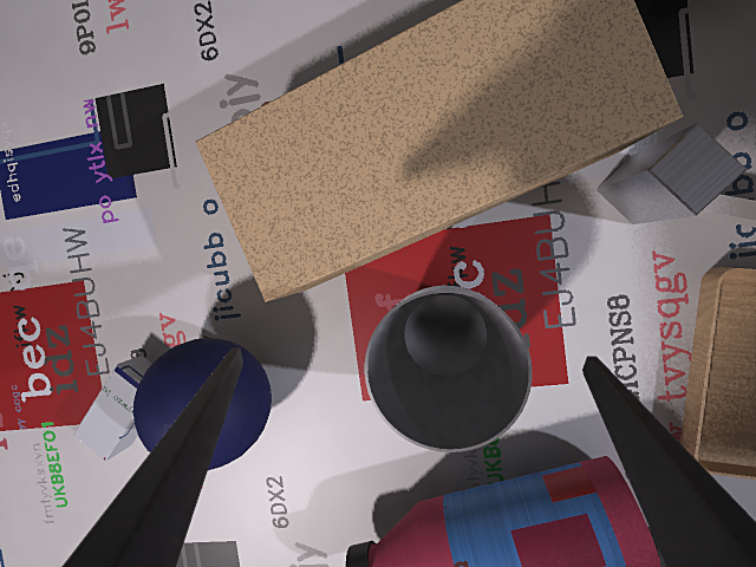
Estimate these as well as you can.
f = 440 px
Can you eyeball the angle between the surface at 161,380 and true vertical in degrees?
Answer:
53
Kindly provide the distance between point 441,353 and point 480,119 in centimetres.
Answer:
14
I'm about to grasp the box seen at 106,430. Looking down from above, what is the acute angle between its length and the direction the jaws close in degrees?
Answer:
56
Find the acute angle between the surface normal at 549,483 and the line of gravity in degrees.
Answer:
81
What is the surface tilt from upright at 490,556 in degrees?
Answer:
65
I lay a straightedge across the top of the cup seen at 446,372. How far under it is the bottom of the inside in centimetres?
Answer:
8
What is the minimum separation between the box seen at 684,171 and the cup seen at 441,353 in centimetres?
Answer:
8
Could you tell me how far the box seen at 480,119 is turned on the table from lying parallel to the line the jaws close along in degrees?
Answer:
25
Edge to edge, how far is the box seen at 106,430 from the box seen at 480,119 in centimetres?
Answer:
11
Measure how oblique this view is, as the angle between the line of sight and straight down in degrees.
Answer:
9
